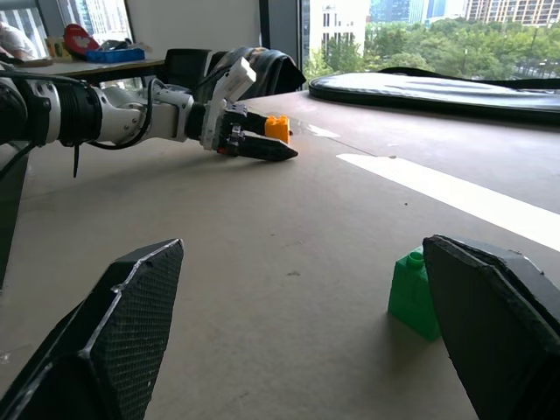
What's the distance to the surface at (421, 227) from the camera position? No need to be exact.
About 29 centimetres from the camera.
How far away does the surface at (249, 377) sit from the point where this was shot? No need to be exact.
About 18 centimetres.
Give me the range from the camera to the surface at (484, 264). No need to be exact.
Looks like 7 centimetres.
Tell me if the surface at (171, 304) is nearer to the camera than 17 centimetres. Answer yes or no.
yes
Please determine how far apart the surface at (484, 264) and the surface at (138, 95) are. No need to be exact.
The distance is about 43 centimetres.
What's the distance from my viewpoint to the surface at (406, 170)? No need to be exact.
I'd estimate 40 centimetres.
